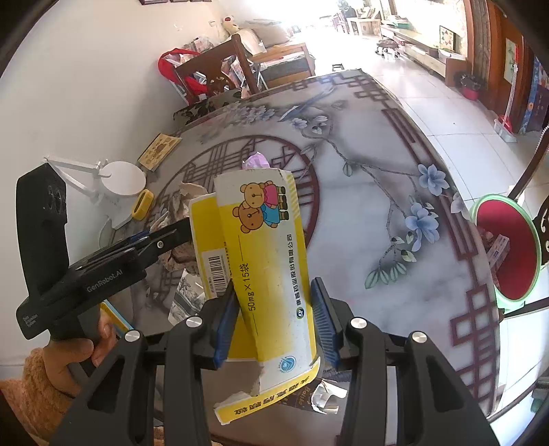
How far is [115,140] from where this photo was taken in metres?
0.601

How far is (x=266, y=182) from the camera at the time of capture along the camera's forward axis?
0.104 metres

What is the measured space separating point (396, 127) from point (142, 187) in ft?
2.270

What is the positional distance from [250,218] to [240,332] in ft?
0.214

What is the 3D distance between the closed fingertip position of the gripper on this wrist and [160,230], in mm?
98

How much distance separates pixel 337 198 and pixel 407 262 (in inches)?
5.66

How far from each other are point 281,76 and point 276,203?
2.253m

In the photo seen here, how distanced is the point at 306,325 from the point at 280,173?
0.085 meters

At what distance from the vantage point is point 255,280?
0.100 m

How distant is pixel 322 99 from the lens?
45.6cm

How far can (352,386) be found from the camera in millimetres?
51

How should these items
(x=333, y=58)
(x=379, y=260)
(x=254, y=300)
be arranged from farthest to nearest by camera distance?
(x=333, y=58) > (x=379, y=260) > (x=254, y=300)

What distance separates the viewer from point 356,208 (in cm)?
29.5

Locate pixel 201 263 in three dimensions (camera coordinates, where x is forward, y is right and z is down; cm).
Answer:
(13.0, -4.8, 2.1)

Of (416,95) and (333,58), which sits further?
(333,58)

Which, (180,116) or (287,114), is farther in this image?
(180,116)

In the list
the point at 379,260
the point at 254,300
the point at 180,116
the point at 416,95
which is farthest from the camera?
the point at 416,95

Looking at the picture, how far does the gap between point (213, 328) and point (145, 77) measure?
1.237 metres

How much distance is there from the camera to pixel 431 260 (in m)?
0.220

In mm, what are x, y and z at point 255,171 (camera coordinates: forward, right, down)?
(103, -10, -30)

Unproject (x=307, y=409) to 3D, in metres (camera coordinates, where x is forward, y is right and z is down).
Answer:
(0.170, 0.037, 0.199)

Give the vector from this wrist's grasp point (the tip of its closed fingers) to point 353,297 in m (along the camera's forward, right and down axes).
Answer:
(0.113, 0.097, 0.047)

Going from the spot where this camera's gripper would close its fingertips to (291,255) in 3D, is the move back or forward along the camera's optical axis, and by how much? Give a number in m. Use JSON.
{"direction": "back", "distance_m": 0.021}

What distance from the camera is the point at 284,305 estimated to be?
0.341 ft

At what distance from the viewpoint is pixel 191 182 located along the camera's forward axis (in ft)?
1.565

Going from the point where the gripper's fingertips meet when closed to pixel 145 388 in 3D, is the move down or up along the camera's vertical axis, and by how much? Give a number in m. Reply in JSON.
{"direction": "down", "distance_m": 0.020}

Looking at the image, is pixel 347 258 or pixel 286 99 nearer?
pixel 347 258
